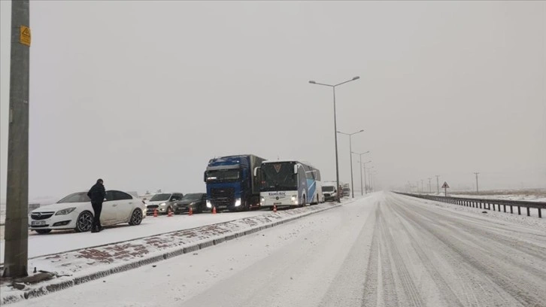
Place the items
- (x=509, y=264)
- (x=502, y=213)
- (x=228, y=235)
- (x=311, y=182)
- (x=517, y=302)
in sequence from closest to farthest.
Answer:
1. (x=517, y=302)
2. (x=509, y=264)
3. (x=228, y=235)
4. (x=502, y=213)
5. (x=311, y=182)

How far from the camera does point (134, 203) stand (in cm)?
1593

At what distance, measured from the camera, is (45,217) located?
41.9ft

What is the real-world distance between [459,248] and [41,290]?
8.54 metres

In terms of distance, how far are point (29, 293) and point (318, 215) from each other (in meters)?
18.2

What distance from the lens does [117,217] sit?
586 inches

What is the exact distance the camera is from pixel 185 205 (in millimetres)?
27609

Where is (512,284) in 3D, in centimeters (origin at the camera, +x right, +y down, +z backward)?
(353, 192, -552)

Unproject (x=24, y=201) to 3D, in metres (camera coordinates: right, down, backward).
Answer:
(-3.72, 0.72, -5.60)

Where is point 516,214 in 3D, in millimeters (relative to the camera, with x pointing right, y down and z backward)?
(14468, 3600, -22234)

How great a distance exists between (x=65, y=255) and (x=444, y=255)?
770 cm

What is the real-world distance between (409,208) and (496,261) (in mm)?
22709

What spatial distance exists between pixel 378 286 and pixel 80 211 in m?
11.3

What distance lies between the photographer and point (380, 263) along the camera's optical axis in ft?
23.8

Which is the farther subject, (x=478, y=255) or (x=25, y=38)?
(x=478, y=255)

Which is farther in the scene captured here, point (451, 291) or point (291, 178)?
point (291, 178)

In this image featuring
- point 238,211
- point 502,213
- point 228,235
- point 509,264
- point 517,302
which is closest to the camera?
point 517,302

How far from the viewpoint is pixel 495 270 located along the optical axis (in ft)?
21.2

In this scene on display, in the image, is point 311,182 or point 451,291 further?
point 311,182

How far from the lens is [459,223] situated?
1541 centimetres

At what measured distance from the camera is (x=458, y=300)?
4.75 m

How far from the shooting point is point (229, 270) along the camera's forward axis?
23.0 ft

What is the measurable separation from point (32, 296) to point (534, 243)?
10908 millimetres
